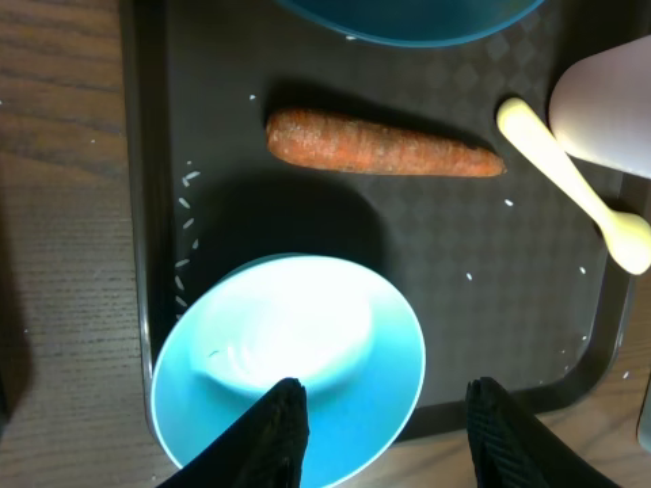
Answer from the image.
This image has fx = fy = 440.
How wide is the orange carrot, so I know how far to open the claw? ~2.3 centimetres
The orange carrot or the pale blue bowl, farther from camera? the pale blue bowl
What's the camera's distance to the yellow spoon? ~26.9 centimetres
